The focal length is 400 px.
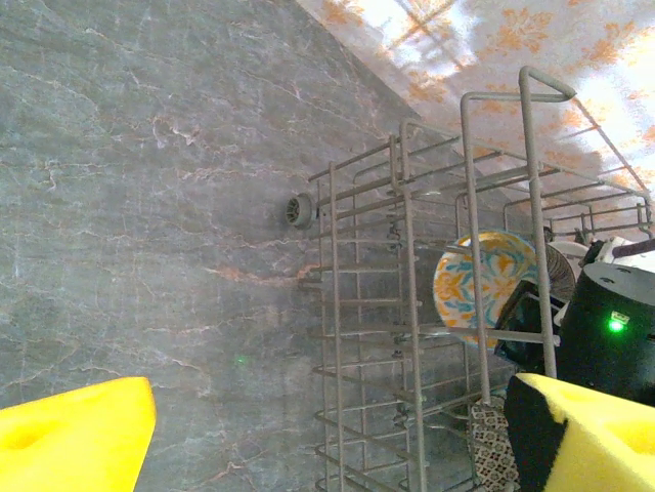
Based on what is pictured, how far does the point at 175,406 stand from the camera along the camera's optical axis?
32.0 cm

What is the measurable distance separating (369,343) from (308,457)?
0.128 metres

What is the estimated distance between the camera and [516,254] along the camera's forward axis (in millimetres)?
416

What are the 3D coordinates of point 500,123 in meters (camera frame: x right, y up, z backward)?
(0.234, 0.161, -0.524)

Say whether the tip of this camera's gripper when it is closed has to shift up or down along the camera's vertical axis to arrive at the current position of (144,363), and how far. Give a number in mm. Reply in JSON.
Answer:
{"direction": "down", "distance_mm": 56}

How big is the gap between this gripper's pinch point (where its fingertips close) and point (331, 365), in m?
0.330

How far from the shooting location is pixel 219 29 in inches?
15.18

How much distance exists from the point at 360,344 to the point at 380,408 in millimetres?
77

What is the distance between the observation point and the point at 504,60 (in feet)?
1.449

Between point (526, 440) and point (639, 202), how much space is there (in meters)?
0.656

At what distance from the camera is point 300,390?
38.7 cm

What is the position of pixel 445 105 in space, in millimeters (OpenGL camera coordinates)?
(161, 185, -523)

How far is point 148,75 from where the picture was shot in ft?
1.117

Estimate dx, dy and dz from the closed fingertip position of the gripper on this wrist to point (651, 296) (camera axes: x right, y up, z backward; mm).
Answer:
(159, 10, -101)

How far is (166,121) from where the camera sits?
34.4cm

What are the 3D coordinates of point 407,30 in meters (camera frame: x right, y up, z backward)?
(0.094, 0.239, -0.441)

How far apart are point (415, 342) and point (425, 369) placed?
25.5 centimetres

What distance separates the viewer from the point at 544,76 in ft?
0.731

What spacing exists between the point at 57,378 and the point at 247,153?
0.240m

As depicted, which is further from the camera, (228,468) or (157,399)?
(228,468)

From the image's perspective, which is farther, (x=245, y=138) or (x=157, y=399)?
(x=245, y=138)

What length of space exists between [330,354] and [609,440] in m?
0.362

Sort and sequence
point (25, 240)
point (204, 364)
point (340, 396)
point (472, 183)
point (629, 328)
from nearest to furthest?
point (629, 328) < point (472, 183) < point (25, 240) < point (204, 364) < point (340, 396)

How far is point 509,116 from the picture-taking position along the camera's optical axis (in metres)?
0.510

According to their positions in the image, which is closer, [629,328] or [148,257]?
[629,328]

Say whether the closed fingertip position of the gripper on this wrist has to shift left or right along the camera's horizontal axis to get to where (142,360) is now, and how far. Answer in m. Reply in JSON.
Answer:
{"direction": "left", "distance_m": 0.141}

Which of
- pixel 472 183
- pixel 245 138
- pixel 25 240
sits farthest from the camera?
pixel 245 138
